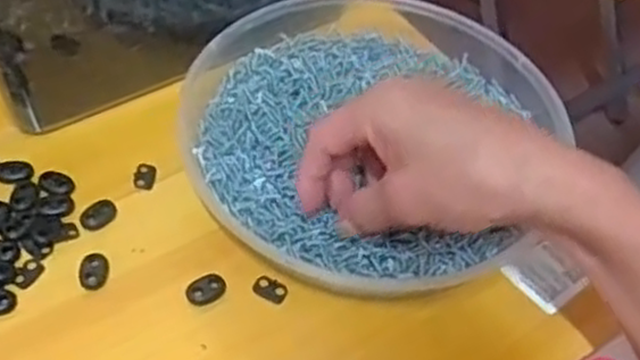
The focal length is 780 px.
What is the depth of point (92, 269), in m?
0.423
